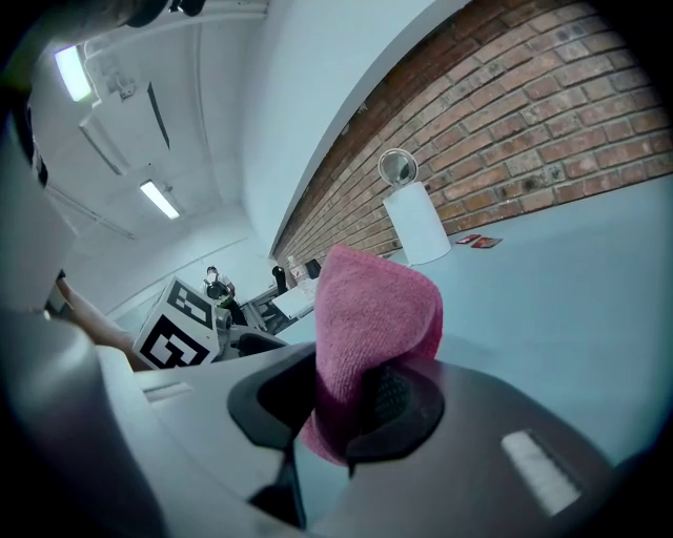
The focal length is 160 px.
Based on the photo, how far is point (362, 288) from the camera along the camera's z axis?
8.8 centimetres

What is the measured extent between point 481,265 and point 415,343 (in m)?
0.295

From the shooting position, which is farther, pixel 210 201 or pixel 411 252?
pixel 210 201

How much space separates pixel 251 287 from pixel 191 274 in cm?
144.8

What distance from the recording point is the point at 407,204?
1.301 feet

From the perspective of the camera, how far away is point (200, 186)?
229.0 centimetres

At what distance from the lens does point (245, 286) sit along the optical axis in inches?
127.84

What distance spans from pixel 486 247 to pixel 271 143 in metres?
1.529

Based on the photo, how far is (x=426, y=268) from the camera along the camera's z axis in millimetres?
386

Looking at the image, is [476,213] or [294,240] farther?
[294,240]

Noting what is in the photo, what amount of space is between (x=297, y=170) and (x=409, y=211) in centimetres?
88.8

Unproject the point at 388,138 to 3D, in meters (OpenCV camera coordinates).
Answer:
(0.208, -0.537, 0.554)

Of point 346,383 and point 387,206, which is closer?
point 346,383

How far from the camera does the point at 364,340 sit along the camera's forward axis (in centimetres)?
7.2

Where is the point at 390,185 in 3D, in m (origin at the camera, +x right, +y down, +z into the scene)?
(0.234, -0.362, 0.666)

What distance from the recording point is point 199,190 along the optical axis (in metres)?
2.372

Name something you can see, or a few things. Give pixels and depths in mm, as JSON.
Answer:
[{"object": "pink cloth", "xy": [373, 314], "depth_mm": 78}]

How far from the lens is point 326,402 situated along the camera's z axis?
73mm
